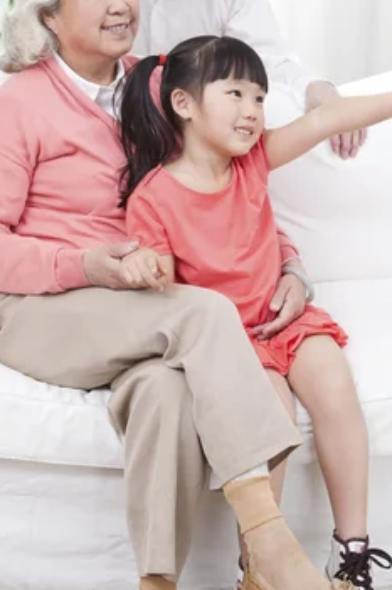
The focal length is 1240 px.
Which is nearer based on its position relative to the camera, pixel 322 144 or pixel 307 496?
pixel 307 496

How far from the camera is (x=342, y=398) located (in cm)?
187

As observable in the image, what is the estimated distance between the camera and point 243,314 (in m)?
1.99

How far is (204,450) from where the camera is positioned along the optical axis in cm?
176

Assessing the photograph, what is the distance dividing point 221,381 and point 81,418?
24 centimetres

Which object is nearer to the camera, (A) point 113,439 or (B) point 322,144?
(A) point 113,439

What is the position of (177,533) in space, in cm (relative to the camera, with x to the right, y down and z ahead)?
(-3, 34, 179)

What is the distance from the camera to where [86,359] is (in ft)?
6.14

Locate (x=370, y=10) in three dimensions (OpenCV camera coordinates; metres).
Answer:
(0.55, -0.90, 3.88)

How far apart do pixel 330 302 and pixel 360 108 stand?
1.28 ft

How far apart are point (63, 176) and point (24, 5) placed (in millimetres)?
294

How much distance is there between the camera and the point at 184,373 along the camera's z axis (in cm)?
179

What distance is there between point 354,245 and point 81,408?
30.2 inches

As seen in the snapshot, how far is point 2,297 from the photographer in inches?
79.0

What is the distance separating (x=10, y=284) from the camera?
1965 millimetres

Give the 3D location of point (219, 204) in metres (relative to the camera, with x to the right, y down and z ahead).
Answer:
(0.04, -0.14, 1.99)

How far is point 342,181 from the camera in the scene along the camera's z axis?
93.4 inches

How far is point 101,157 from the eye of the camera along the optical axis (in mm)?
2046

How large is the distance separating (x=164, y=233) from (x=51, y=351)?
0.83 ft

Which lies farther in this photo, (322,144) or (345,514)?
(322,144)

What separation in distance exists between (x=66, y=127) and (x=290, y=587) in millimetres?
814
